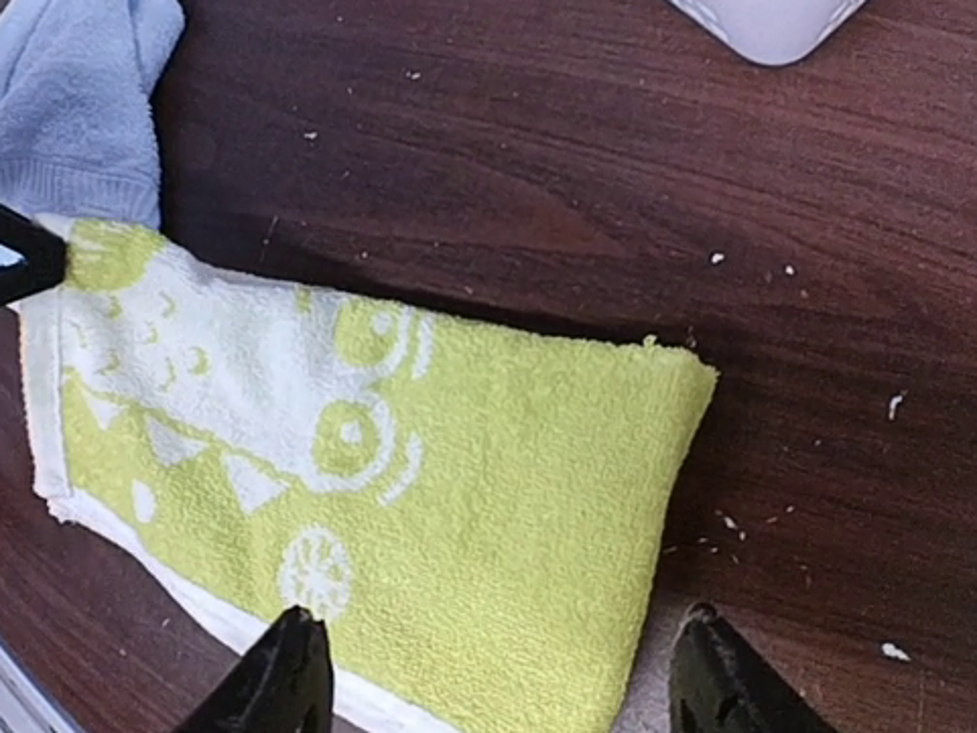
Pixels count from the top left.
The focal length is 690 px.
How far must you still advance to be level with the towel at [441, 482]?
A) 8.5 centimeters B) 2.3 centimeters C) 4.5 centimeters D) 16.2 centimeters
A
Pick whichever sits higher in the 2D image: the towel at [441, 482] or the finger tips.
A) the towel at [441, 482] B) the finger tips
A
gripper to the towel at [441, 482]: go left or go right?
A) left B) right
A
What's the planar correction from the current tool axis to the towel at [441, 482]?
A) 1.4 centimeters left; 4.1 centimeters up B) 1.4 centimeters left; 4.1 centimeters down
B
